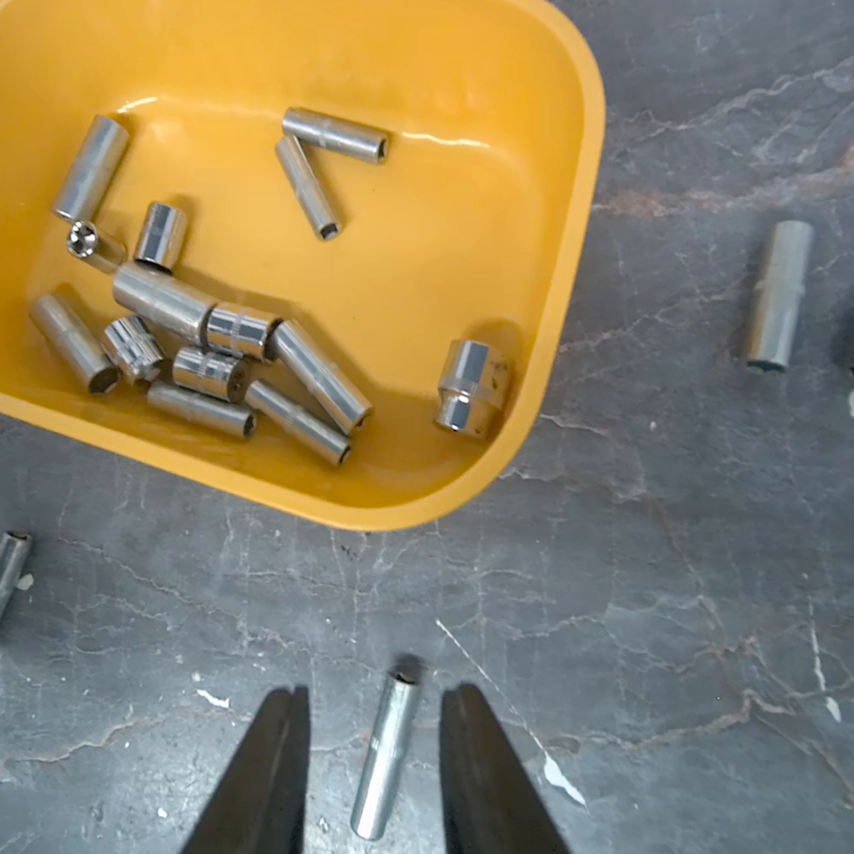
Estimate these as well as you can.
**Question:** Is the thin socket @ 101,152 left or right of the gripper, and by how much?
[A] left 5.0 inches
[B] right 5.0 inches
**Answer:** A

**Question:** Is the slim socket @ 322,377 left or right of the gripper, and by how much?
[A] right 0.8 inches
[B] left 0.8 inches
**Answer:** B

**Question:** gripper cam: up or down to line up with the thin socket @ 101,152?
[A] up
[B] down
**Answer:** A

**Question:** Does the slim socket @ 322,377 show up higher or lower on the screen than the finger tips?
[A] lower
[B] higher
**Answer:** B

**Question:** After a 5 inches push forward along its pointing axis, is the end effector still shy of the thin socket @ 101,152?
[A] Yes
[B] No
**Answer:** A

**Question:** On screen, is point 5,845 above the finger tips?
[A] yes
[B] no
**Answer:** B

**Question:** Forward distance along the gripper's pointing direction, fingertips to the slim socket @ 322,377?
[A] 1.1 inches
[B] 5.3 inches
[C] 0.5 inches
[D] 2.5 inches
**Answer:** B

